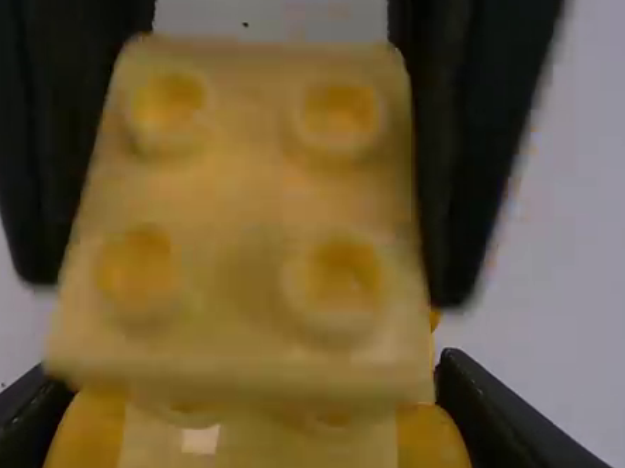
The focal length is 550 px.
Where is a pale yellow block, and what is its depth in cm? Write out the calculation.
Location: (242, 264)
Endpoints: (78, 215), (415, 230)
Size in the image = √((415 - 78)² + (230 - 215)²) = 337 px
Actual size ≈ 3.3 cm
Depth = focal length × actual size / size in the image = 550 × 3.3 / 337 = 5.4 cm
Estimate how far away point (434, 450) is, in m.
0.07
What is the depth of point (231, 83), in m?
0.06
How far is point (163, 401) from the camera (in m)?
0.06
